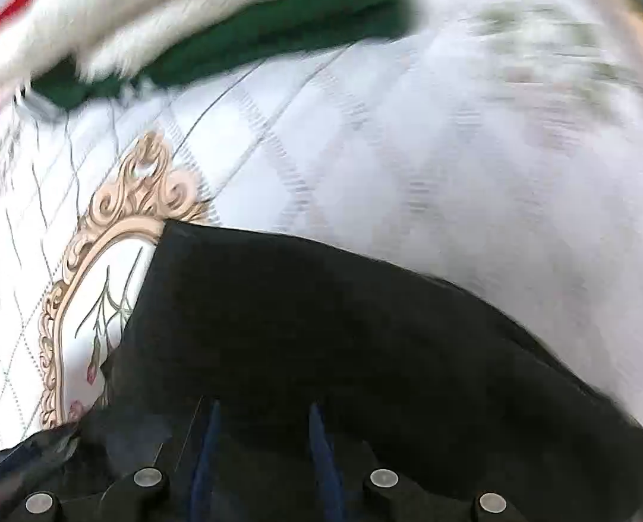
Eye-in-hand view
(1) Estimate the camera's range to pixel (435, 29). In inches, please. Roughly is fine.
Solution: 6 inches
(2) Who is nearer to the camera, pixel (59, 84) or pixel (463, 40)?
Solution: pixel (463, 40)
(3) pixel (502, 62) or pixel (347, 475) nearer to camera
Solution: pixel (347, 475)
(4) Could you tell me how far apart pixel (347, 475) and pixel (435, 29) really are, in inches? Roughly is fine.
Solution: 8 inches
(5) Find the distance between pixel (389, 48) and the camera. In inches, please. Roughly is fine.
Solution: 6 inches
